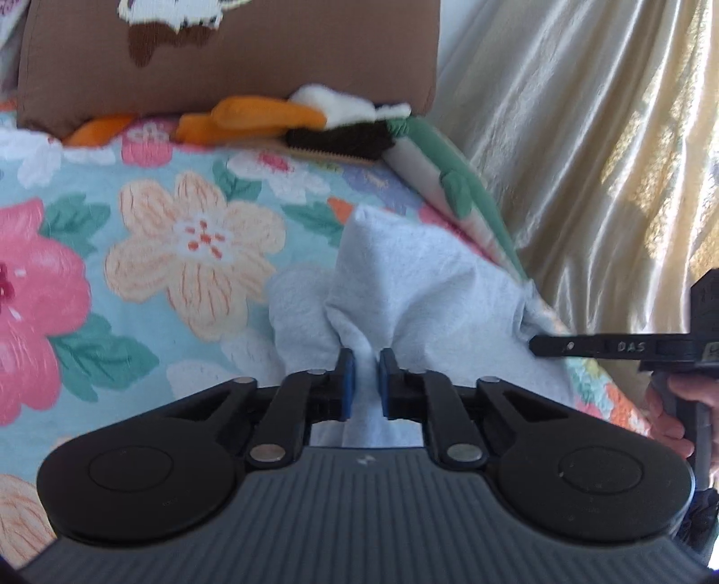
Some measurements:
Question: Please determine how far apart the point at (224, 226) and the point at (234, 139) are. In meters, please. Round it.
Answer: Roughly 0.13m.

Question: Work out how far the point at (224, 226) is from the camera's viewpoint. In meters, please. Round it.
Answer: Roughly 0.27m.

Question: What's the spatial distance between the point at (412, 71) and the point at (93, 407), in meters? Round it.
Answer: Roughly 0.56m.

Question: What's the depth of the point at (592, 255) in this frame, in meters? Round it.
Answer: Roughly 0.61m.

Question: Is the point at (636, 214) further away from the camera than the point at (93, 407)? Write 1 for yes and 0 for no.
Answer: 1

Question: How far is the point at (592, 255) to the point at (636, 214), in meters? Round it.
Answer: Roughly 0.15m.

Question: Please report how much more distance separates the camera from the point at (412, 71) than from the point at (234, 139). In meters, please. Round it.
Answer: Roughly 0.12m.

